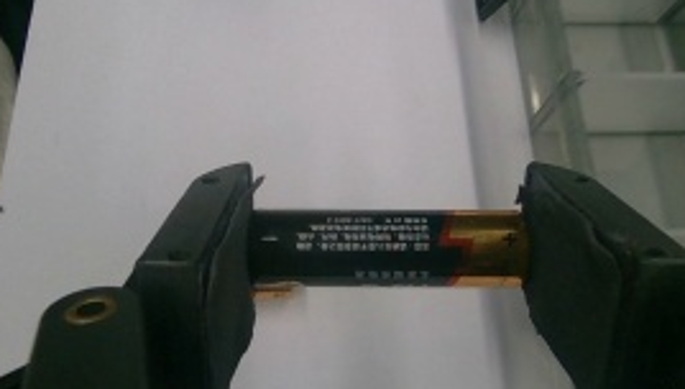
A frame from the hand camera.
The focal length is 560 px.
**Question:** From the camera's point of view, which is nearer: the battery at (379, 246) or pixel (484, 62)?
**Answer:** the battery at (379, 246)

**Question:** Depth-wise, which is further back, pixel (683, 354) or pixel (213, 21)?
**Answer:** pixel (213, 21)

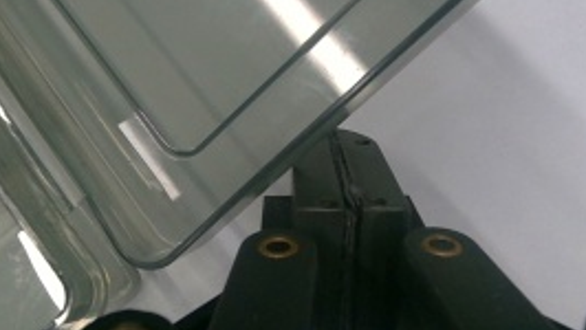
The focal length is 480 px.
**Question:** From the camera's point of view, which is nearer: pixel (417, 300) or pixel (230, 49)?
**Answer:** pixel (417, 300)

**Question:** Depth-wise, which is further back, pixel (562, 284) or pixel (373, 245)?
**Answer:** pixel (562, 284)

